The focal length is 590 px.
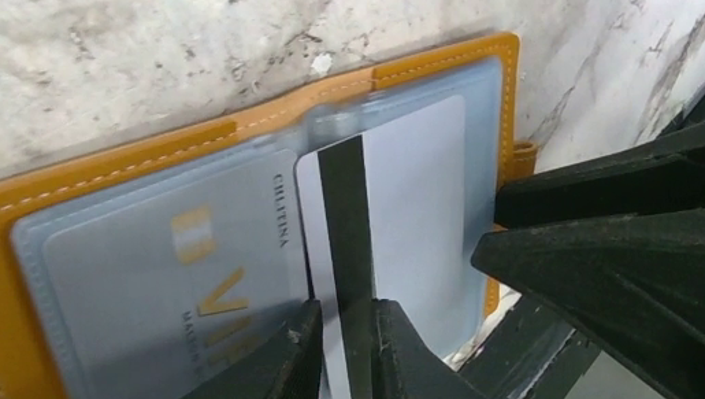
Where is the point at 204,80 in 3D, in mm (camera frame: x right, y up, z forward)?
(-29, 24, 121)

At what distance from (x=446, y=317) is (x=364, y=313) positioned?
1.65 inches

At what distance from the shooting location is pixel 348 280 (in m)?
0.153

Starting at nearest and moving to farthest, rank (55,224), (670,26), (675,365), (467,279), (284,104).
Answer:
(55,224) → (284,104) → (675,365) → (467,279) → (670,26)

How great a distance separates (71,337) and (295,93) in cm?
6.7

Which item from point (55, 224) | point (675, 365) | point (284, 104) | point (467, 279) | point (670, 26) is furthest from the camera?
point (670, 26)

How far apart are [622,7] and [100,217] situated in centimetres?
22.3

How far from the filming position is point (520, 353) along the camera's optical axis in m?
0.284

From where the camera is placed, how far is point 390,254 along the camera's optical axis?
16.2 cm

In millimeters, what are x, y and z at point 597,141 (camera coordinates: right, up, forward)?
(113, 26, 270)

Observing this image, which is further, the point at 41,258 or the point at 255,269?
the point at 255,269

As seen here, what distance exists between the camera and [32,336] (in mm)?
105

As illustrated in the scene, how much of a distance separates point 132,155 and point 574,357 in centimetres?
30.4

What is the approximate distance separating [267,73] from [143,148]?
33mm

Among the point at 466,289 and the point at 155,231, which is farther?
the point at 466,289

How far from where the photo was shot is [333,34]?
141 mm

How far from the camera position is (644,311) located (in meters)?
0.157

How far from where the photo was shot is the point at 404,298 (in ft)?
0.561

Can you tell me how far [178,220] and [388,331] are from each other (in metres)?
0.046

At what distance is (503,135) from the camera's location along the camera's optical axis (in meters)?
0.188

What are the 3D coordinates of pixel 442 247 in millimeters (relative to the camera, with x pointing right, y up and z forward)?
(27, -15, 177)

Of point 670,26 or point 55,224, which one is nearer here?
point 55,224

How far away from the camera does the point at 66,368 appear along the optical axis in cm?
10.8
